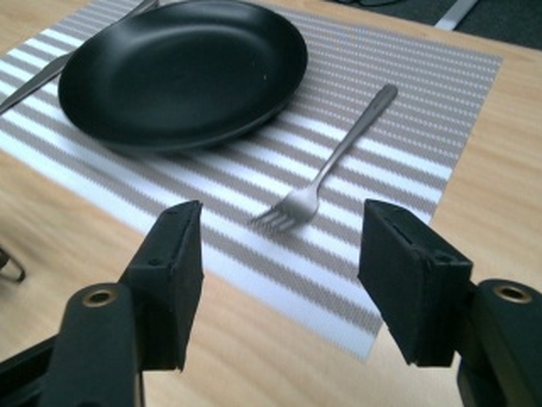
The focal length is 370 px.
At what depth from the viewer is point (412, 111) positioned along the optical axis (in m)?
0.30

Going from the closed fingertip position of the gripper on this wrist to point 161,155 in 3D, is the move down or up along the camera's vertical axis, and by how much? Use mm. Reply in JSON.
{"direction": "up", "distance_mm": 44}

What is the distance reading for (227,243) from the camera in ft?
0.77

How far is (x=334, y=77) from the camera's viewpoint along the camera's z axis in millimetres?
328

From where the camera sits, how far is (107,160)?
0.28 m

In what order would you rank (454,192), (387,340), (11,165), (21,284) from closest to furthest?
(387,340), (21,284), (454,192), (11,165)

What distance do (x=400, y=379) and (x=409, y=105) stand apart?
208 mm

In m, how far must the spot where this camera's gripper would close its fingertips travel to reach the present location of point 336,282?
0.12

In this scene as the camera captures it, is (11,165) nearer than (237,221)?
No

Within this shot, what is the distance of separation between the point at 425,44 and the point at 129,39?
282 millimetres

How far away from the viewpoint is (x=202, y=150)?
0.28m

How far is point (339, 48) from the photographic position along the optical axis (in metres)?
0.35

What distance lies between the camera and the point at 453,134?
11.11 inches

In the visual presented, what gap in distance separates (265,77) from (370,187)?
13.6 cm

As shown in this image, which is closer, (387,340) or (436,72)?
(387,340)

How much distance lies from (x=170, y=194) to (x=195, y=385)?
0.13 metres

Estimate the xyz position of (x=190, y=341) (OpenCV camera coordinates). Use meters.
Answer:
(-0.045, 0.076, 0.201)

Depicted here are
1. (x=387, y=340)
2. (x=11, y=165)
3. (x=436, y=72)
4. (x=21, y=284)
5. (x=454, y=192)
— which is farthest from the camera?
(x=436, y=72)

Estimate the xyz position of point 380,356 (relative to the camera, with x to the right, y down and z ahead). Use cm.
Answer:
(5.7, 8.0, 19.4)

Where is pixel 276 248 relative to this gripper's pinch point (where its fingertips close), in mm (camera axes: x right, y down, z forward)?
(1, 22, 119)

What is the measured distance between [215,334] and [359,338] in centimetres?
7.8

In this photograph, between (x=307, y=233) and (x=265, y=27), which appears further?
(x=265, y=27)

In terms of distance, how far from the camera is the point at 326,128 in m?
0.29

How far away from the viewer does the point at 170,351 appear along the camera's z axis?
74mm

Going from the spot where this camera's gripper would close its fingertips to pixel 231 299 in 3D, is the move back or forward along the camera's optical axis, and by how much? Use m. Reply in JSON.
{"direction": "forward", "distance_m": 0.101}

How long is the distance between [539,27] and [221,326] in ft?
5.87

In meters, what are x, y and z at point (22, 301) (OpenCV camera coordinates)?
(-0.152, 0.060, 0.217)
